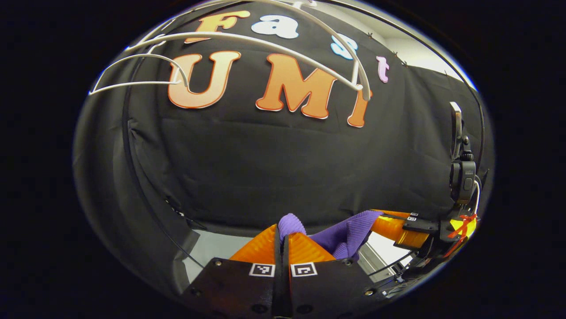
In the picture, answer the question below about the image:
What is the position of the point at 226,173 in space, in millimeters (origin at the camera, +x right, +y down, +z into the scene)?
(-268, 68, 627)

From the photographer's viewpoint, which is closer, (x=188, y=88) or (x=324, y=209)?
(x=188, y=88)

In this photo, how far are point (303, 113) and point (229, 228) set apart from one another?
929 millimetres

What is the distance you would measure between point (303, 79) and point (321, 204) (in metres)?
0.795

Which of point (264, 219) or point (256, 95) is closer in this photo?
point (256, 95)

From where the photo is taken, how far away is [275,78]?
1.487ft

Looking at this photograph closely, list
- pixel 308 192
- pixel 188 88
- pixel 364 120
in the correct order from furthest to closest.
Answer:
pixel 308 192, pixel 364 120, pixel 188 88

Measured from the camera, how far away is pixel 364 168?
751 millimetres

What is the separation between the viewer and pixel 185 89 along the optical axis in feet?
1.292

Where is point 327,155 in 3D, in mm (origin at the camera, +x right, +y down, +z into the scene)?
(222, -29, 672)

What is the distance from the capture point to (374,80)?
0.522m

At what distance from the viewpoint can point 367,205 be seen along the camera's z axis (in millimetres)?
929

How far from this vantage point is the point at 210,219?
76.2cm

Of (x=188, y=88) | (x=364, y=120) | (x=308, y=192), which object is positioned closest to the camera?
(x=188, y=88)

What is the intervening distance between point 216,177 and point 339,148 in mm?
634

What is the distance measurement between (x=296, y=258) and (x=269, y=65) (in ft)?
2.023

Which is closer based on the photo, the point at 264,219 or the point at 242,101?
the point at 242,101

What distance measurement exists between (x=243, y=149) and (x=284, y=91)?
32.5 centimetres

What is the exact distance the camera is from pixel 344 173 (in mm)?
743

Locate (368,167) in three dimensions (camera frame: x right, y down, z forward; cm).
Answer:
(53.3, 4.5, 75.6)

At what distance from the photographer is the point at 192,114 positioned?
0.465 meters

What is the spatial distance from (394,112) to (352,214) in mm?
905

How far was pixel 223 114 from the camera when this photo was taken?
1.622 ft
